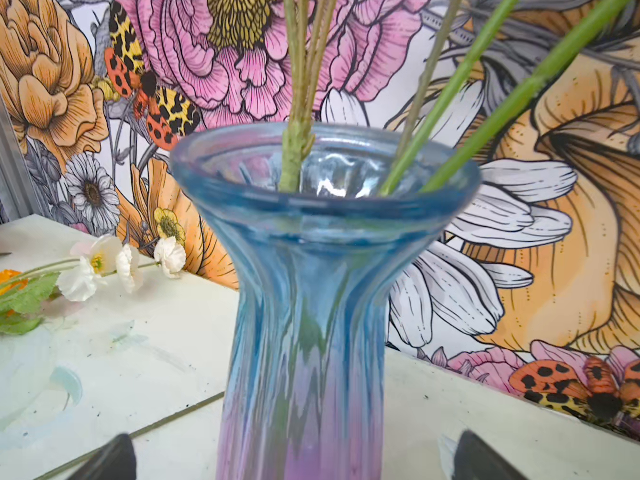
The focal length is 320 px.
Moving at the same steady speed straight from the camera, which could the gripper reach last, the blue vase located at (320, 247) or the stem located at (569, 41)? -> The stem
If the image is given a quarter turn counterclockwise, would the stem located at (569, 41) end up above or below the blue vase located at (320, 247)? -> Above
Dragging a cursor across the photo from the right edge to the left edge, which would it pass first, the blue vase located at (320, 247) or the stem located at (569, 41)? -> The stem
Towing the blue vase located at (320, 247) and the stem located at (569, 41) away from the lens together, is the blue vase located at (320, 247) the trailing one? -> Yes
